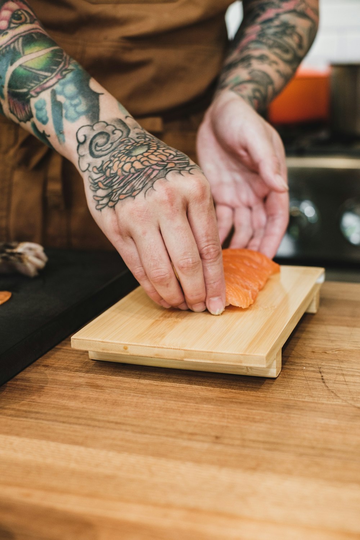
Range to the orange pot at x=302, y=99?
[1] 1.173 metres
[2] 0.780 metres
[1]
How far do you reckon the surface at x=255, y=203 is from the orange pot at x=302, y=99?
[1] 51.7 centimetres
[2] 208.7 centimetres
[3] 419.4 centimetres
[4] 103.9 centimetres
[1]
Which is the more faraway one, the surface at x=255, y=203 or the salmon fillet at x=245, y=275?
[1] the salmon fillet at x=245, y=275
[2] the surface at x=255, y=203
[2]
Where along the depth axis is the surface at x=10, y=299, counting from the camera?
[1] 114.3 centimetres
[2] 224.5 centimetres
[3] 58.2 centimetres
[3]
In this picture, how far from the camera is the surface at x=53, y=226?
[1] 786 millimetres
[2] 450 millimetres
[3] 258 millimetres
[1]
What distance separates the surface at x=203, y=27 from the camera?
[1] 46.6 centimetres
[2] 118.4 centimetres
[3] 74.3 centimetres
[3]
